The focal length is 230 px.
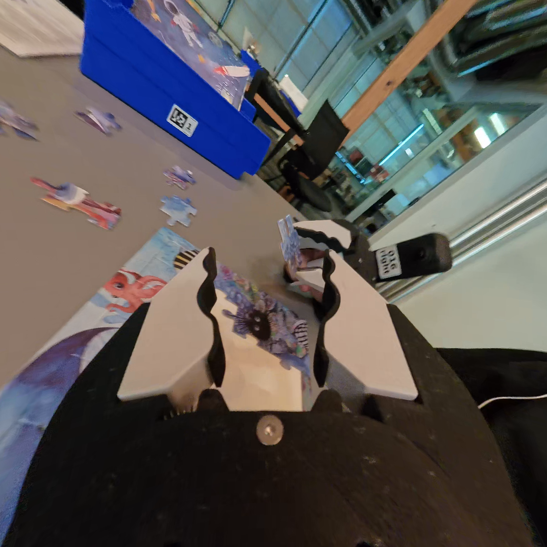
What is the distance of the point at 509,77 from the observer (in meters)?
2.838

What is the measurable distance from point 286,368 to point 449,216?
341.9 cm

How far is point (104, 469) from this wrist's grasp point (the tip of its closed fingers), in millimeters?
124

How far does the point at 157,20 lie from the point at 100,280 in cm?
51.9

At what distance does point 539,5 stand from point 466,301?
240.9cm

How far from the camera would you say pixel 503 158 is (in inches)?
95.00

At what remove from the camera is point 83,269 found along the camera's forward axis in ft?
0.545

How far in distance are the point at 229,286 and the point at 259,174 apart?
9.735 feet

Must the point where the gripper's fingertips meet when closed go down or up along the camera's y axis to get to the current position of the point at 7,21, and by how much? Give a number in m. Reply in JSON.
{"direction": "up", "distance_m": 0.287}

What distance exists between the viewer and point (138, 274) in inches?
7.59

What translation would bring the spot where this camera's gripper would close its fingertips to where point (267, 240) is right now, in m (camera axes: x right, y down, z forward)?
(-0.010, -0.044, 0.250)

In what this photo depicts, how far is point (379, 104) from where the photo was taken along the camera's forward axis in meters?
2.331

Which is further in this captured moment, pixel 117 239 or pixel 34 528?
pixel 117 239

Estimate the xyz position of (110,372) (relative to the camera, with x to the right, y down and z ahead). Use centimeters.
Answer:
(-4.7, 2.8, 6.6)

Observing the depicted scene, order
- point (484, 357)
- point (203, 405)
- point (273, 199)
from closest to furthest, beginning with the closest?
point (203, 405) < point (484, 357) < point (273, 199)

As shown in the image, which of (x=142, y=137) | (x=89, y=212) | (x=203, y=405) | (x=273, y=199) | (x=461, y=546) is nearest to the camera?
(x=461, y=546)

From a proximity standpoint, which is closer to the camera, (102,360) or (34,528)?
(34,528)

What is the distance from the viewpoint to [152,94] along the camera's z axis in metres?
0.348

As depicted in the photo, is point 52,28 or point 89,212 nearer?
point 89,212

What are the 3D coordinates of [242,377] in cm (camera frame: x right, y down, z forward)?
(-2.7, 9.1, 19.9)

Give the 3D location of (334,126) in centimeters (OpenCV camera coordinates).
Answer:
(54.8, -132.4, 206.9)

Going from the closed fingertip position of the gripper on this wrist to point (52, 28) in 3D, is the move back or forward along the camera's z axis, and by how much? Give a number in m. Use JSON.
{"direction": "forward", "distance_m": 0.183}

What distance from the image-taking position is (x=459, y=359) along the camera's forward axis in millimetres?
391

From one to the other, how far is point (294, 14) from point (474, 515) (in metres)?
7.189

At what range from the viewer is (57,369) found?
0.125 metres

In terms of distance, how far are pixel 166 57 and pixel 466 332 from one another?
9.800 feet

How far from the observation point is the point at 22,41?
0.888ft
